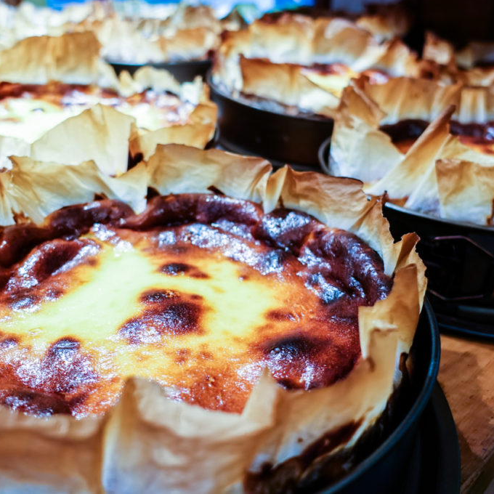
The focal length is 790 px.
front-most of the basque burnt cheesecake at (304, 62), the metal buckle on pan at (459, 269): The metal buckle on pan
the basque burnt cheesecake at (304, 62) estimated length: 24.1cm
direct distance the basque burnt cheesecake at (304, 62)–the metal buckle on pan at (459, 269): 49.3cm
